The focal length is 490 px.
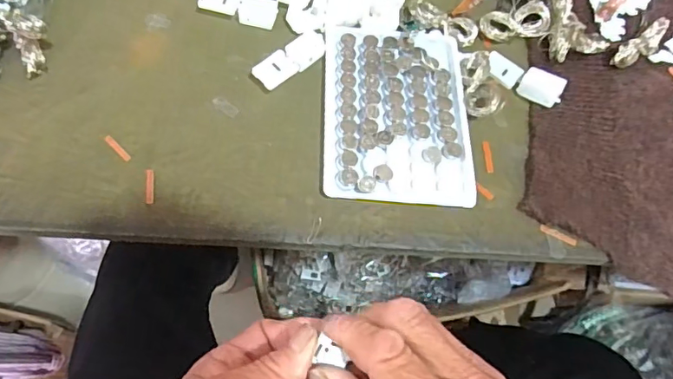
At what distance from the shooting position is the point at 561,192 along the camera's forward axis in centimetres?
32.6

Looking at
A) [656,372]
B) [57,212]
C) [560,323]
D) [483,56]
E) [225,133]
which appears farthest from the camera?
[560,323]

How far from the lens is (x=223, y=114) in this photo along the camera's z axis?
0.316 metres

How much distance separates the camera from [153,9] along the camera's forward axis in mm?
335

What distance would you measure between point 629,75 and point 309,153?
0.773 ft

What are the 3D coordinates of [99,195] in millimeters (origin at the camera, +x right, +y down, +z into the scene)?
(-142, 4, 281)

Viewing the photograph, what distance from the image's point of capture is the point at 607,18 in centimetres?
38.9

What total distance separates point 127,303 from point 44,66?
30.1 centimetres

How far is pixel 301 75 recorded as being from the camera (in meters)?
0.331

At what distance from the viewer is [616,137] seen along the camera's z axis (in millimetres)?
349

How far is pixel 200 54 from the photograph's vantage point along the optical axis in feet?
1.082

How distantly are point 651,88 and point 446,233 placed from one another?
0.192m

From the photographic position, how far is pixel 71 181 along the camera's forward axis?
0.923ft

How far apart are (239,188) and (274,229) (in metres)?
0.033

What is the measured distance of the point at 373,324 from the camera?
24.1 centimetres

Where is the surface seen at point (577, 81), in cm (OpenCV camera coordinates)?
(16.6, -7.7, 36.2)

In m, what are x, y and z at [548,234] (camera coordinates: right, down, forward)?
(0.127, 0.026, 0.320)

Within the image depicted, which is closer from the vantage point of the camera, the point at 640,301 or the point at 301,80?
the point at 301,80

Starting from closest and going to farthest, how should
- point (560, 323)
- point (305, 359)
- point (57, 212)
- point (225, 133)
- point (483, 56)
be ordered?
point (305, 359), point (57, 212), point (225, 133), point (483, 56), point (560, 323)

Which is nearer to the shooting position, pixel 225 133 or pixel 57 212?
pixel 57 212

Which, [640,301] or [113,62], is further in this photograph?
[640,301]

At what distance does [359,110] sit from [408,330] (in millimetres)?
147
